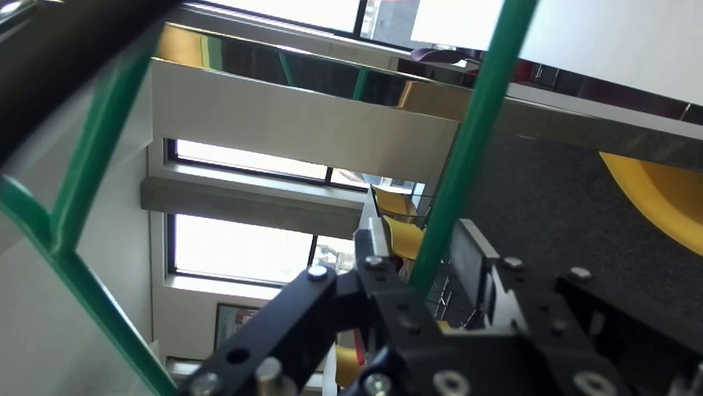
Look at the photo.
nearest pick (the surface at <618, 61>, the surface at <158, 202>):
The surface at <618, 61>
the surface at <223, 100> z-depth:
3.3 meters
closer: the surface at <263, 89> or the surface at <264, 264>:
The surface at <263, 89>
distance from camera to the surface at <598, 269>:
1.7 meters
range to the surface at <75, 328>:
2.7 meters
spatial distance the surface at <158, 202> to the surface at <223, 100>:
1.2 meters
